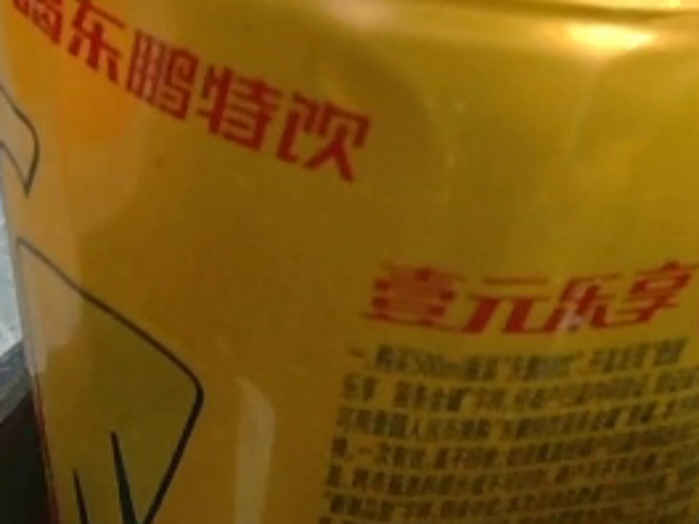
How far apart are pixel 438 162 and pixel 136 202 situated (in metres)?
0.019

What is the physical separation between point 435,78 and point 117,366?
0.033 meters

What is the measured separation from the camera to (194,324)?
0.067 m

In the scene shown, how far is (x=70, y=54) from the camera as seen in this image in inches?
2.40

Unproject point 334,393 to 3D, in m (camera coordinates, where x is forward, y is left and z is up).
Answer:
(0.066, 0.001, -0.008)

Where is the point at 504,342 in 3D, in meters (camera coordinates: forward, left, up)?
(0.065, -0.010, -0.005)

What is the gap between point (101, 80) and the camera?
60mm

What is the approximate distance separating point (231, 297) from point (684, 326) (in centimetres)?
2.9

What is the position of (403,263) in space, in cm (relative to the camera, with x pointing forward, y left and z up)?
(6.1, -0.3, 0.0)

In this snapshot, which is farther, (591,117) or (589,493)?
(589,493)

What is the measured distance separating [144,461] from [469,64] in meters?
0.040

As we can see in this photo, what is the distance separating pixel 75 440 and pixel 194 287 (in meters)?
0.025

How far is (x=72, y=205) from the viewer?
0.067 metres

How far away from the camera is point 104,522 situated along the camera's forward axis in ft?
0.279

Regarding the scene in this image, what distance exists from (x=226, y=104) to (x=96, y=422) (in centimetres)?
3.2

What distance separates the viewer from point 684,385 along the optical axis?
0.072 metres

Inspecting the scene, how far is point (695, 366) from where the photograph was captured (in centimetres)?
7.1

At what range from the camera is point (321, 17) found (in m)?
0.054

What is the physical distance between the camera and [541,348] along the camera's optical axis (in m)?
0.065
